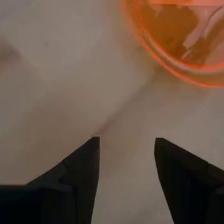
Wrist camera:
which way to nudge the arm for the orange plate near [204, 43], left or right right
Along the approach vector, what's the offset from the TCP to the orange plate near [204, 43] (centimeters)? 8.8
